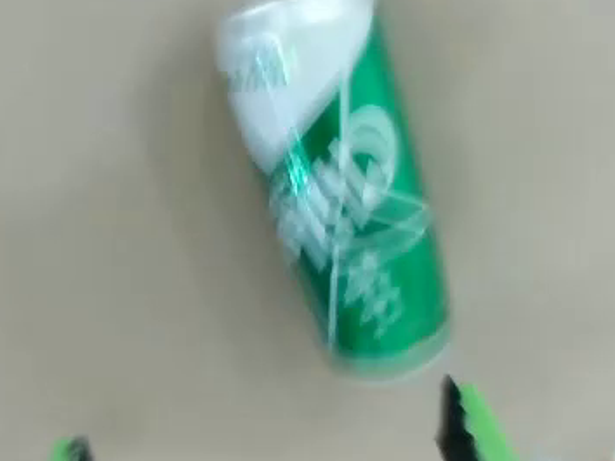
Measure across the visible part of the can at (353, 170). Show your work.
Real span ~ 5.0 cm
Edges: (267, 192), (414, 155)
Span in pixels = sqrt((414 - 267)**2 + (192 - 155)**2) = 152 px
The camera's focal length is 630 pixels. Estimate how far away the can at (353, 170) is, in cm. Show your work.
Depth = focal length * real span / span in pixels = 630 * 5.0 / 152 = 20.7 cm
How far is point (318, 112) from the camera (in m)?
0.183
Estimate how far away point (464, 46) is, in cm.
22.4
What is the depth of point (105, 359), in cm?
26.7
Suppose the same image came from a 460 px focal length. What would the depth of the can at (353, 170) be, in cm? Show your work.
Depth = focal length * real span / span in pixels = 460 * 5.0 / 152 = 15.1 cm
